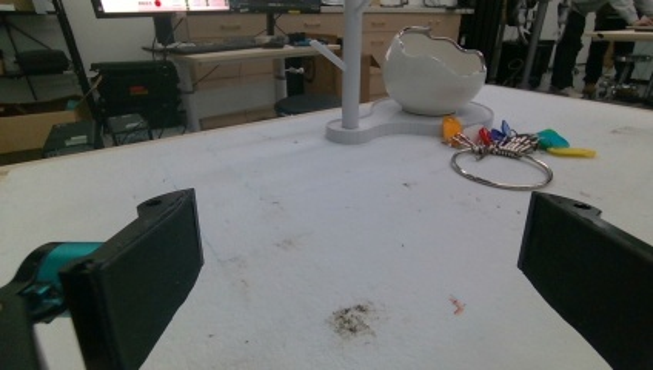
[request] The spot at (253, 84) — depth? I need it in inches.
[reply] About 78.9 inches.
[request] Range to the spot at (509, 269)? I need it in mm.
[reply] Its depth is about 188 millimetres.
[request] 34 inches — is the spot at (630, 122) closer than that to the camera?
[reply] yes
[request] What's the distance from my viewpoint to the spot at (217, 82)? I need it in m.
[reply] The depth is 1.981 metres.
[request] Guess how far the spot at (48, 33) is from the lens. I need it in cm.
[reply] The spot at (48, 33) sits about 234.5 centimetres away.
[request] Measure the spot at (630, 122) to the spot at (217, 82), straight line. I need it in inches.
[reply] Roughly 75.8 inches in a straight line.
